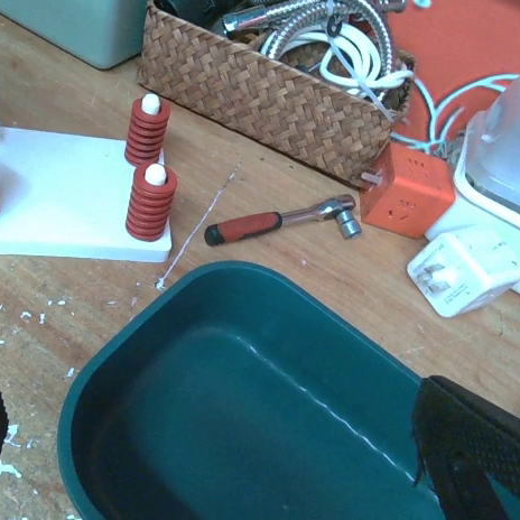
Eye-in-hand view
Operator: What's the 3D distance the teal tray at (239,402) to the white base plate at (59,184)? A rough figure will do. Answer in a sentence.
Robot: From the teal tray at (239,402) to the white base plate at (59,184) it is 21 cm.
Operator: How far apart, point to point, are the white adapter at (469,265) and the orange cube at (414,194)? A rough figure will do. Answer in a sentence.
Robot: The direct distance between the white adapter at (469,265) and the orange cube at (414,194) works out to 8 cm.
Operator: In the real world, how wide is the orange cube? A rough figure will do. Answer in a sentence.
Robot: Side to side, the width of the orange cube is about 6 cm.
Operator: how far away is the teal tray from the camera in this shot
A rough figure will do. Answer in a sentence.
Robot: Measured from the camera, the teal tray is 27 cm away.
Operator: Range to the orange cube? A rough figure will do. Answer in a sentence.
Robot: The z-distance from the camera to the orange cube is 38 cm.
